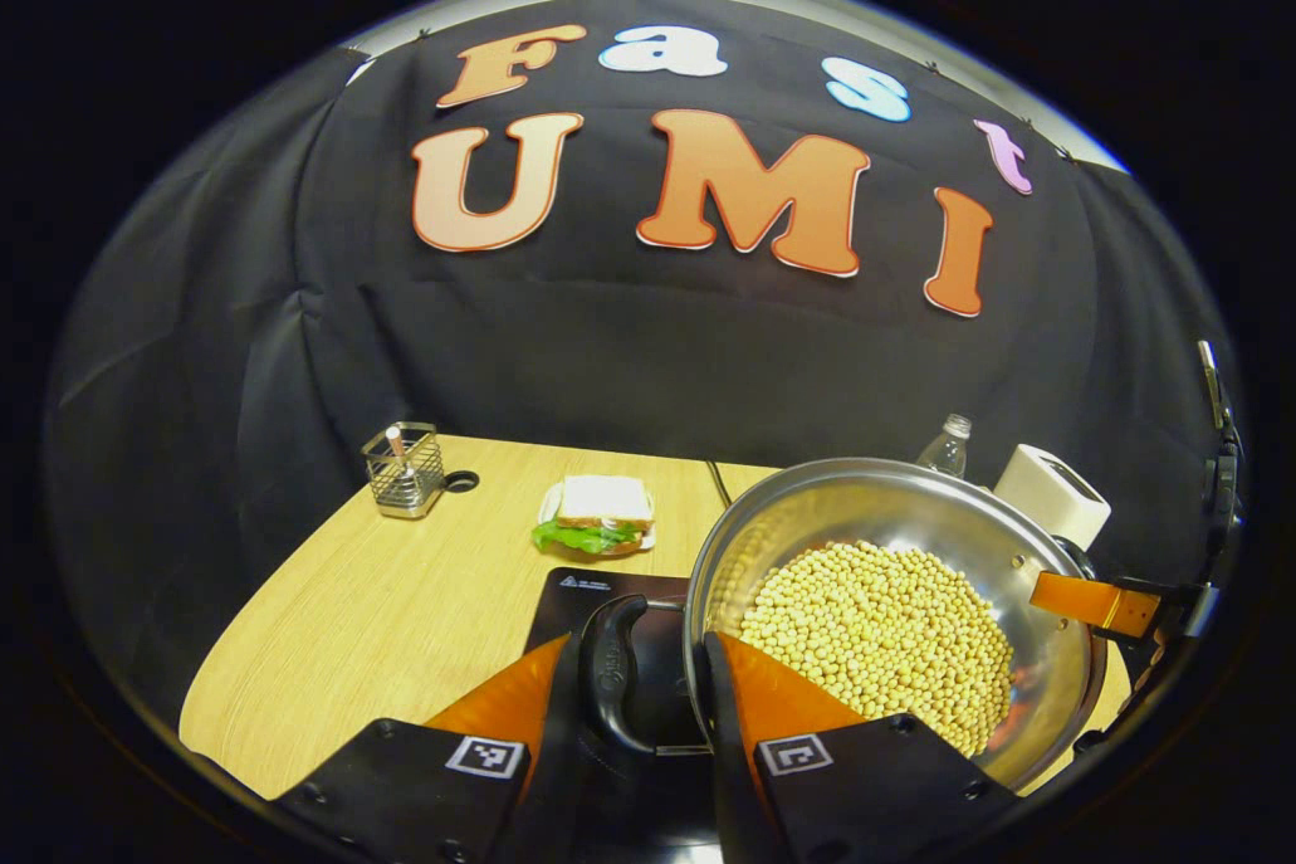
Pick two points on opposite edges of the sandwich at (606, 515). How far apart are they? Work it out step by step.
True span ≈ 11.1 cm
Edges: (551, 515), (653, 515)
Span in pixels = 653 - 551 = 102 px
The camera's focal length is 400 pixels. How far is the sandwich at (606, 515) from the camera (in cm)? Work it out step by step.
Distance = focal length × true span / span in pixels = 400 × 11.1 / 102 = 43.5 cm
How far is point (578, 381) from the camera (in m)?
0.639
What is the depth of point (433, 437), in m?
0.473
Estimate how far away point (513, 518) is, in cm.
47.3
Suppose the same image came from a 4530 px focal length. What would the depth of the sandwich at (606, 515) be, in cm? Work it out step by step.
Distance = focal length × true span / span in pixels = 4530 × 11.1 / 102 = 493.0 cm
